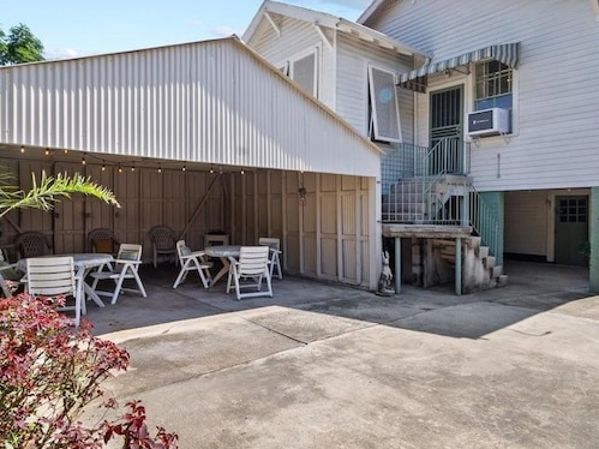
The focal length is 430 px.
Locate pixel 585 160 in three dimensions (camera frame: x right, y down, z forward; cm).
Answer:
(542, -122, 812)

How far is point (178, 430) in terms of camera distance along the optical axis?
307 cm

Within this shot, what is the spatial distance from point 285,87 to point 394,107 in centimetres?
478

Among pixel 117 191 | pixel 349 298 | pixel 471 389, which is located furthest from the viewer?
pixel 117 191

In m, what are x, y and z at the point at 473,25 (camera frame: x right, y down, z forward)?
(4.01, -4.57, 9.90)

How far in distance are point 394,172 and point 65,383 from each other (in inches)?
366

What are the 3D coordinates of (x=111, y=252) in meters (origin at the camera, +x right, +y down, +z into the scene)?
(-4.56, 0.68, 10.62)

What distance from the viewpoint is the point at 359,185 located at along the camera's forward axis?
8.46m

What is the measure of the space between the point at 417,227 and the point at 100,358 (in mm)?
6792

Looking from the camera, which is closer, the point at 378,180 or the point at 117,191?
the point at 378,180

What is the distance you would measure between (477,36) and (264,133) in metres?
6.46

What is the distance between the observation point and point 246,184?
11.8m

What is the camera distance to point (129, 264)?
7220mm

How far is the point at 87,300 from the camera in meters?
7.15

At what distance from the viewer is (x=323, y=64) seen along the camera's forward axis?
9.88m

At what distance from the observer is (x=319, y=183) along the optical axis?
938 centimetres

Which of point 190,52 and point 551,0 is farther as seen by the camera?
point 551,0

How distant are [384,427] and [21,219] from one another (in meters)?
9.90

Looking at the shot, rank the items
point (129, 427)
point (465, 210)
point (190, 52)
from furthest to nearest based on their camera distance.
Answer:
point (465, 210) > point (190, 52) > point (129, 427)

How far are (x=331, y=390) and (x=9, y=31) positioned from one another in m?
21.9

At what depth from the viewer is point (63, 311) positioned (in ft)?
20.6

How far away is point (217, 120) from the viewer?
589 cm

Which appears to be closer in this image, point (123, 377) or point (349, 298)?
point (123, 377)
